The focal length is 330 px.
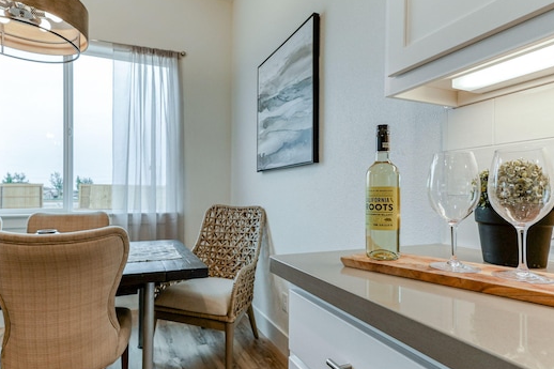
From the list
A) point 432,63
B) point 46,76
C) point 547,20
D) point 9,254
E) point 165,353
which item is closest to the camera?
point 547,20

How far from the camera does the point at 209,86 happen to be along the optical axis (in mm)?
3279

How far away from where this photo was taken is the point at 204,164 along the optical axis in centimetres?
324

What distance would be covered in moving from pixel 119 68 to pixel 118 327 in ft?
7.69

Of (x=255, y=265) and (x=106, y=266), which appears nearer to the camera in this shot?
(x=106, y=266)

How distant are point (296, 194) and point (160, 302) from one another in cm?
104

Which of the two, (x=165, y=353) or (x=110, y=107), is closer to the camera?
(x=165, y=353)

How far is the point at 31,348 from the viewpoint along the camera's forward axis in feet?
3.73

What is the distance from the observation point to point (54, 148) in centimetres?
281

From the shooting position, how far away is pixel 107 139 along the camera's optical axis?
2961mm

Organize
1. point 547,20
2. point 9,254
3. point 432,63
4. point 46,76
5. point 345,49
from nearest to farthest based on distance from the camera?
point 547,20
point 432,63
point 9,254
point 345,49
point 46,76

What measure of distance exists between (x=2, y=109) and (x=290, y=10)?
7.97 ft

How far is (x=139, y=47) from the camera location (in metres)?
2.93

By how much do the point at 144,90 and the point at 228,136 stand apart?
2.86 feet

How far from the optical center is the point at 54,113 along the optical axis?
9.25 ft

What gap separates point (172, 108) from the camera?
3.03m

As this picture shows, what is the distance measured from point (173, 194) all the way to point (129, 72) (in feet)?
3.74

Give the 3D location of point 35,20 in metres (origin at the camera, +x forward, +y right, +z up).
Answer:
(1.53, -1.12, 0.76)

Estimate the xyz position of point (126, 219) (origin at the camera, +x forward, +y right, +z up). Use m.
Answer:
(2.82, -1.31, -0.31)

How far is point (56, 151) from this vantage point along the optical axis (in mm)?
2815

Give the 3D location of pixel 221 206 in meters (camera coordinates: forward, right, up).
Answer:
(2.67, -0.45, -0.19)

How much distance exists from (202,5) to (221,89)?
0.82m
